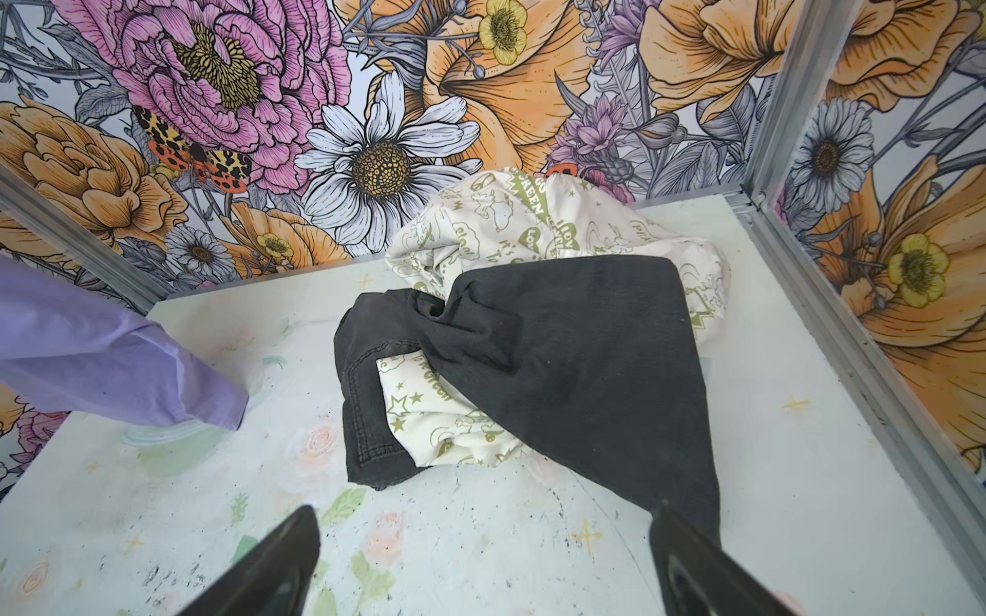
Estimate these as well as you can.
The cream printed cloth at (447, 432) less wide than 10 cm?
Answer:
yes
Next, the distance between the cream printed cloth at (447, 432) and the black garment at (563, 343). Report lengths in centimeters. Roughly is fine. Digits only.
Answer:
13
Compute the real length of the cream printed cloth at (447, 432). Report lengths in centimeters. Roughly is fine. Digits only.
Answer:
13
